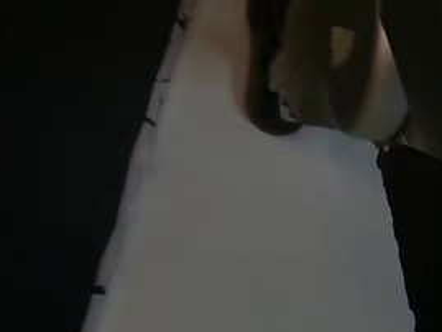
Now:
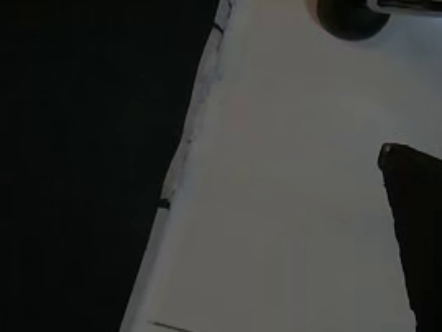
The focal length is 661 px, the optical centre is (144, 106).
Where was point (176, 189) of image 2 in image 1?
[111, 275]
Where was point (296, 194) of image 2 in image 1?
[226, 278]
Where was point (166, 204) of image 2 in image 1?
[101, 290]
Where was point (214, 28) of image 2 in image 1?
[146, 122]
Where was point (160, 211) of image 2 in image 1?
[94, 297]
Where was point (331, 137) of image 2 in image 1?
[258, 223]
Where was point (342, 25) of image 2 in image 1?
[266, 120]
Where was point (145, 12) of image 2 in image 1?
[80, 107]
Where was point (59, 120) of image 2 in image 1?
out of view
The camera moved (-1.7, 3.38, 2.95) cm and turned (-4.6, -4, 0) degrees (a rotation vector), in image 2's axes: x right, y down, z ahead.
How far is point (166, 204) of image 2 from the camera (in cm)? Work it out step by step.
Match in image 1: (101, 290)
Lens distortion: small
With the camera's turn undone = (101, 290) rotated by (4.6, 4, 0) degrees = (148, 234)
Shift in y = 234 - 204 = 30 px
Pixels from centre = 234 - 106 = 128 px
Depth = (focal length * move down - pixels from centre * move ahead) / shift = (661 * 3.38 - 128 * 2.95) / 30 = (2234.18 - 377.6) / 30 = 1856.58 / 30 = 61.9 cm
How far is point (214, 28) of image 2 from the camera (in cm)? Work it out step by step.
Match in image 1: (146, 122)
Lens distortion: small
With the camera's turn undone = (146, 122) rotated by (4.6, 4, 0) degrees = (192, 69)
Shift in y = 69 - 28 = 41 px
Pixels from centre = 69 - 106 = -37 px
Depth = (focal length * move down - pixels from centre * move ahead) / shift = (661 * 3.38 - (-37) * 2.95) / 41 = (2234.18 - (-109.15)) / 41 = 2343.33 / 41 = 57.2 cm
